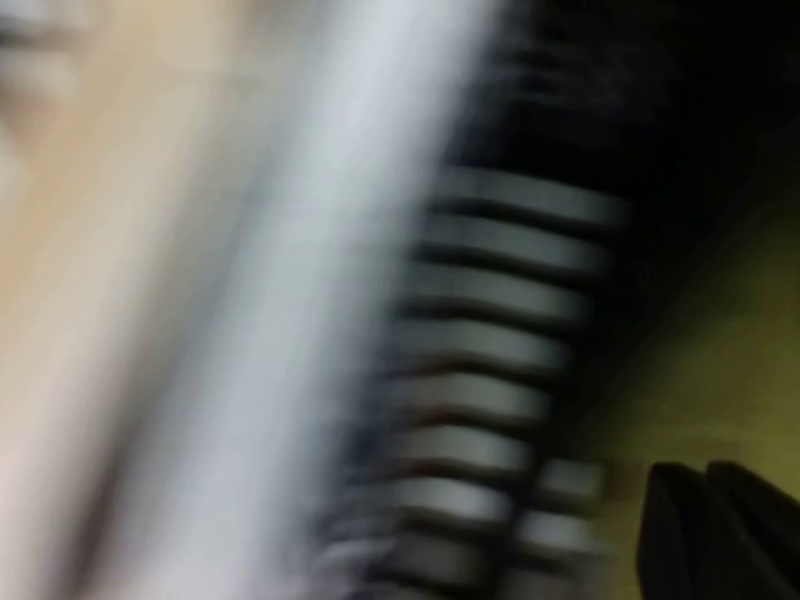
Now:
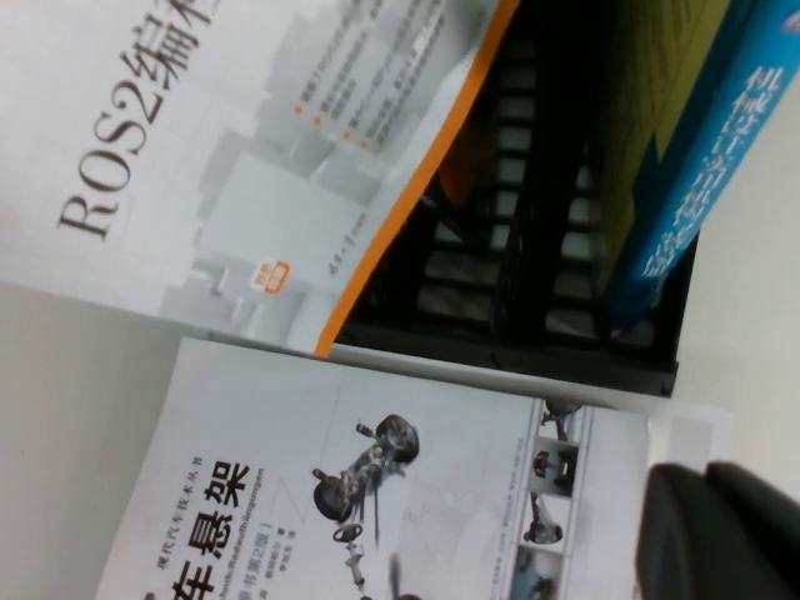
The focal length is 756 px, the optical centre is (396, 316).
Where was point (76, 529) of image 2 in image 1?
out of view
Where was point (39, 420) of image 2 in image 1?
out of view
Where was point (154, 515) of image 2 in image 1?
out of view
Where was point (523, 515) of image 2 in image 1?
out of view
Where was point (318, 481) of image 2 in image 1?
out of view
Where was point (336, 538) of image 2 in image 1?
out of view
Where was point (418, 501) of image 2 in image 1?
out of view
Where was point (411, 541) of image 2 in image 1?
out of view
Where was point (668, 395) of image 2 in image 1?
out of view
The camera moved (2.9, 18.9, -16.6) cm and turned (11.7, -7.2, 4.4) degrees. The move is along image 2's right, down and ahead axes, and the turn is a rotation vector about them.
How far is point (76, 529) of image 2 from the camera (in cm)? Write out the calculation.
Match in image 1: out of view, so can't triangulate
Depth ≈ 47.9 cm
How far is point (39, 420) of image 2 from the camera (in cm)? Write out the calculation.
Match in image 1: out of view, so can't triangulate
Depth ≈ 51.2 cm
